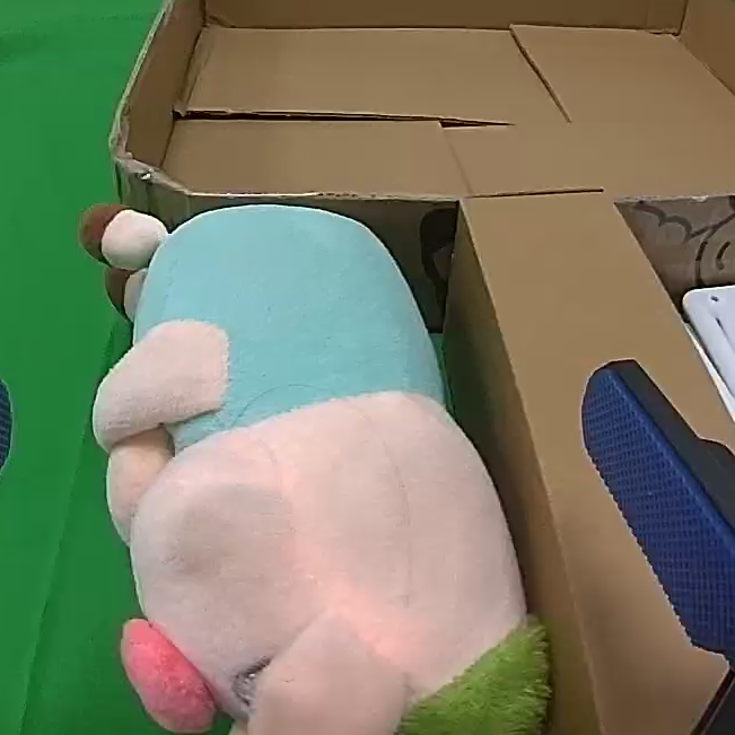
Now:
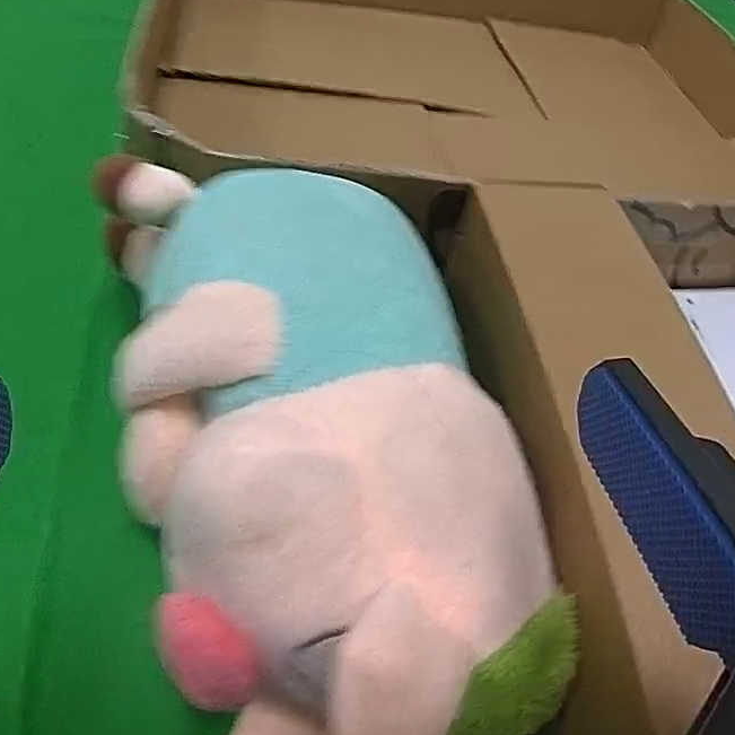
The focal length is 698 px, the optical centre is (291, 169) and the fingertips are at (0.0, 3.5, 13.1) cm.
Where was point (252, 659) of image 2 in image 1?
[200, 684]
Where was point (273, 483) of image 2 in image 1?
[205, 515]
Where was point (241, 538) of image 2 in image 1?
[174, 568]
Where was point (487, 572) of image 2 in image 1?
[432, 603]
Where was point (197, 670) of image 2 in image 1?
[148, 692]
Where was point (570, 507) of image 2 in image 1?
[539, 531]
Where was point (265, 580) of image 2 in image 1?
[200, 609]
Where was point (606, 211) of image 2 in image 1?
[603, 215]
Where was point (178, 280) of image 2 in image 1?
[145, 322]
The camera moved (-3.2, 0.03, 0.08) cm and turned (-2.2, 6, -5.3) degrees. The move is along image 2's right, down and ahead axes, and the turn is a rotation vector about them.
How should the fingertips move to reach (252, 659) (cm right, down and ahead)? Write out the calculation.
Match in image 1: (200, 684)
Lens distortion: too large to triangulate
Estimated depth ≈ 11.7 cm
Right of the camera ≈ -0.8 cm
Down from the camera ≈ 10.0 cm
Offset = (right, down, depth) − fingertips = (-0.8, 10.0, 11.7) − (0.0, 3.5, 13.1) = (-0.8, 6.5, -1.4) cm
Is that point where the fingertips would close? no
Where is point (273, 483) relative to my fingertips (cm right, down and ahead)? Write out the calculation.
Match in image 1: (205, 515)
Lens distortion: significant, but it mostly cancels in the depth
Corrected for the turn = (205, 515) rotated by (2.2, -6, 5.3) degrees = (101, 476)
Shift in x = 101 − 273 = -172 px
Pixels from centre = 101 − 291 = -190 px
Depth = (focal length × move right − pixels from centre × move ahead) / shift = (698 × (-3.2) − (-190) × 0.08) / (-172) = (-2233.6 − (-15.2)) / (-172) = -2218.4 / (-172) = 12.9 cm
Right of the camera ≈ -0.3 cm
Down from the camera ≈ 6.2 cm
Offset = (right, down, depth) − fingertips = (-0.3, 6.2, 12.9) − (0.0, 3.5, 13.1) = (-0.3, 2.7, -0.2) cm
Is that point where the fingertips would close? no
